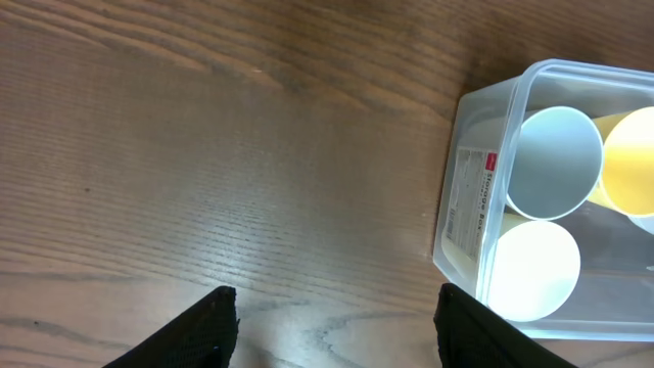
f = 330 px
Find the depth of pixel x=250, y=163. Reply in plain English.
The distance between the lens and pixel x=250, y=163 is 11 inches.
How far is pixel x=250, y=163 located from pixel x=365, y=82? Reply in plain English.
The direct distance between pixel x=250, y=163 and pixel x=365, y=82 works out to 5 inches.
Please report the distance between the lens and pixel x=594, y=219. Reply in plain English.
From where the picture was taken, pixel x=594, y=219 is about 13 inches away.
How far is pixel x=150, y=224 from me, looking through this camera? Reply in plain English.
Relative to the camera, pixel x=150, y=224 sits at a depth of 11 inches.
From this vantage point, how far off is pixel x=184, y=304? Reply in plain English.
The camera sees pixel x=184, y=304 at a depth of 11 inches.
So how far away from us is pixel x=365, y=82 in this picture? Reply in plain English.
From the look of it, pixel x=365, y=82 is 11 inches from the camera.
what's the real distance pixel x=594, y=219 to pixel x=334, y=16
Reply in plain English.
Pixel x=334, y=16 lies at a distance from pixel x=594, y=219 of about 13 inches.
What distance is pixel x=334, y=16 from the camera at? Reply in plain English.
Pixel x=334, y=16 appears at a camera distance of 11 inches.
